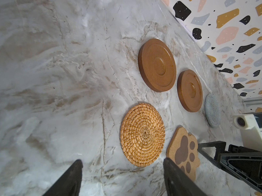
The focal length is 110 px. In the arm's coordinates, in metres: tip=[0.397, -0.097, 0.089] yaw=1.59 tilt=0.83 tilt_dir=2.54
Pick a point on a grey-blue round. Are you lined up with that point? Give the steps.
Grey-blue round: pixel (213, 110)
Spot straight below the gripper: (94, 147)
Error right in the picture ~ 0.388 m
Error up in the picture ~ 0.069 m
Picture right, in the arm's axes = (cos(yaw), sin(yaw)) = (cos(1.59), sin(1.59)) = (-0.019, 1.000)
Picture up, in the arm's axes = (-sin(yaw), cos(yaw)) = (-1.000, -0.019)
Move = error right * picture right + error up * picture up = 0.388 * (-0.019, 1.000) + 0.069 * (-1.000, -0.019) = (-0.076, 0.387) m
Goal = tip + move = (0.397, -0.097) + (-0.076, 0.387) = (0.321, 0.290) m
Distance to move = sqrt((-0.076)**2 + 0.387**2) = 0.394 m
Lined up (within 0.02 m)? 0.394 >= 0.02, so no
